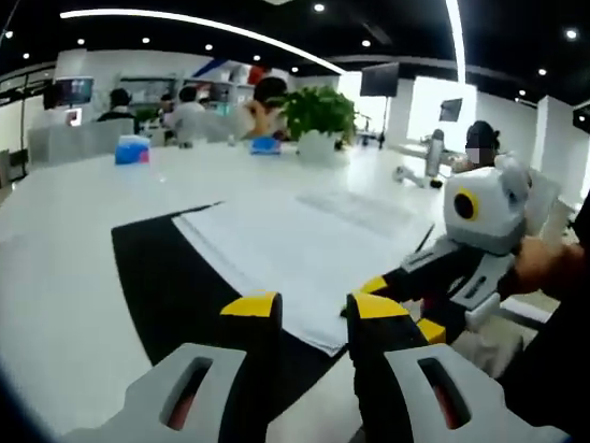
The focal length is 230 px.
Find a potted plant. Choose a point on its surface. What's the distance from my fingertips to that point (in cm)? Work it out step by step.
Where the fingertips would meet: at (305, 286), depth ≈ 12.4 cm
Potted plant: at (319, 114), depth ≈ 77.9 cm
Ahead = object depth - fingertip depth = 77.9 - 12.4 = 65.5 cm
Right of the fingertips ≈ 3.7 cm
Down from the fingertips ≈ -35.3 cm
Distance = sqrt(ahead^2 + right^2 + down^2) = sqrt(65.5^2 + 3.7^2 + (-35.3)^2) = 74.5 cm
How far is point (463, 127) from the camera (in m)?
4.219
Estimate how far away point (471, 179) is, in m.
0.149
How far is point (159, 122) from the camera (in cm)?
257.4
